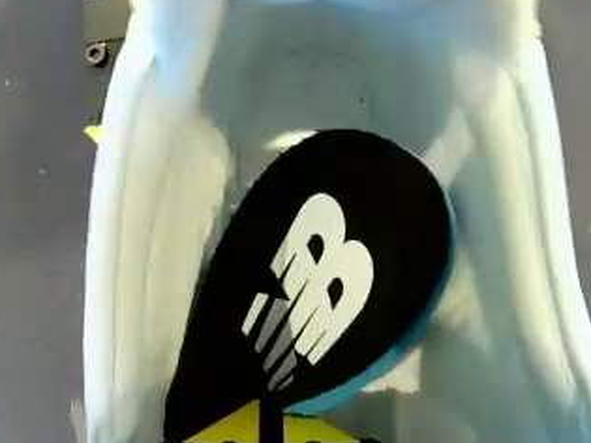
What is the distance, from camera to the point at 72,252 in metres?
0.140

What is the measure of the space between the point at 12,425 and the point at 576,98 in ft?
1.026

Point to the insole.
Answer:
(312, 286)

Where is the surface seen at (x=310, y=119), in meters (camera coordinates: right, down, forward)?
(0.006, -0.037, 0.139)

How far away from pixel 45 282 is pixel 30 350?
0.111 ft

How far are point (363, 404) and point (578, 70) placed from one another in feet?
0.589

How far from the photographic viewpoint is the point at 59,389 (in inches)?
5.51

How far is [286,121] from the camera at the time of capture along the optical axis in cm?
13.9

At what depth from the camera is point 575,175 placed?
0.464 feet

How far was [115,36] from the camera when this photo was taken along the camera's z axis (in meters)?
0.084

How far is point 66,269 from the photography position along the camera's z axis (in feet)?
0.461

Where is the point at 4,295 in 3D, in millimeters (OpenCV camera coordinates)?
(-130, 30, 140)

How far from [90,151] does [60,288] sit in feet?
0.189

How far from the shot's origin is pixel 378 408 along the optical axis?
139 mm

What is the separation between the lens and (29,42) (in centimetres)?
14.1
